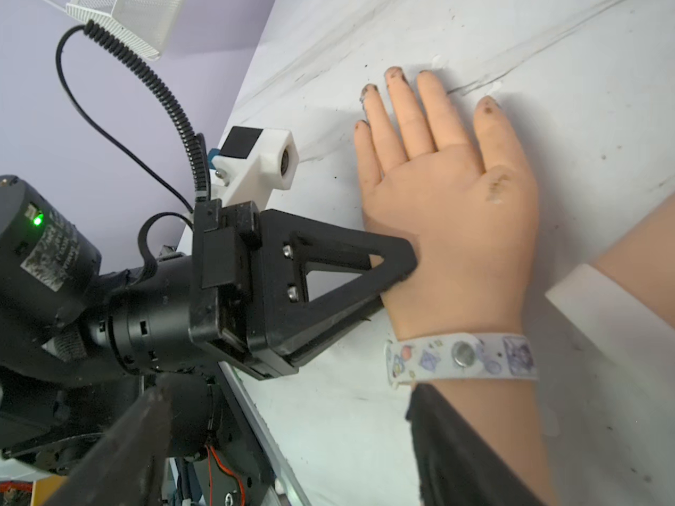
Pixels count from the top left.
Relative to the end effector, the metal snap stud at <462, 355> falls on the right.
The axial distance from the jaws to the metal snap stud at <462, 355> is thirty-eight millimetres.
